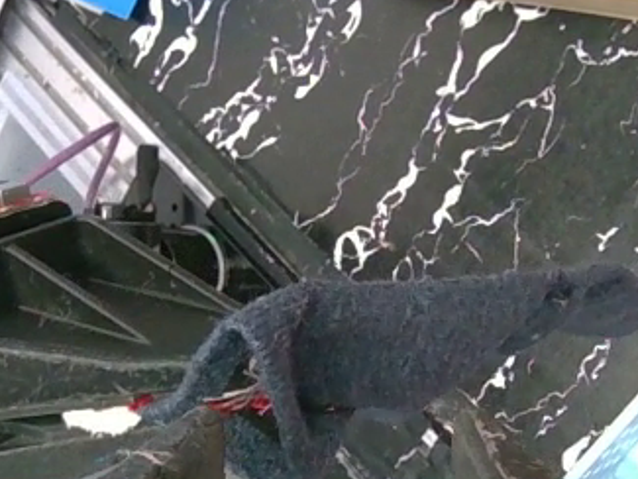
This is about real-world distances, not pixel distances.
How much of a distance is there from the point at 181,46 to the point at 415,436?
1.126ft

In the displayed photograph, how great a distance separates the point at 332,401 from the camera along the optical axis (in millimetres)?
169

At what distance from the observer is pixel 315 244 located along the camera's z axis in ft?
1.962

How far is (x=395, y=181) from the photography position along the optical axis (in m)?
0.561

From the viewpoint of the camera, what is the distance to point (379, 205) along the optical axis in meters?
0.567

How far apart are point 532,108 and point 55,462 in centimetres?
39.6

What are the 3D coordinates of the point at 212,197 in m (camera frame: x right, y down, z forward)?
(-0.078, -0.030, 0.647)

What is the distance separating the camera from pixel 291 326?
0.160 meters

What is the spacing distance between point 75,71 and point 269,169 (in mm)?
225

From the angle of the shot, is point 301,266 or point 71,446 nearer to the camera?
point 71,446

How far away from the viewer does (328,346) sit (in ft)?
0.543

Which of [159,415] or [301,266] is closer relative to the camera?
[159,415]

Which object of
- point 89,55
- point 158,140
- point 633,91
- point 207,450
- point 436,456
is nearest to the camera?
point 207,450

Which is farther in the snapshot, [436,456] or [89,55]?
[89,55]

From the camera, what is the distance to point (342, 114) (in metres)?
0.585

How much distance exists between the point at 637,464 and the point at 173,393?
1.173ft

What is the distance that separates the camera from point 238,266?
62.5 centimetres

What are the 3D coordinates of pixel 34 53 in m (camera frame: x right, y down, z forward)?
(-0.245, -0.158, 0.772)

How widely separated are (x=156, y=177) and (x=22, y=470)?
1.551ft

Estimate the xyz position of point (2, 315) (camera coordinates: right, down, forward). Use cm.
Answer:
(-7.2, 1.8, 20.0)

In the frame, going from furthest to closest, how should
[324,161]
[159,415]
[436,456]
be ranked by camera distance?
[324,161]
[436,456]
[159,415]

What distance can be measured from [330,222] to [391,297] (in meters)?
0.416

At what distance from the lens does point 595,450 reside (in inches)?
15.75
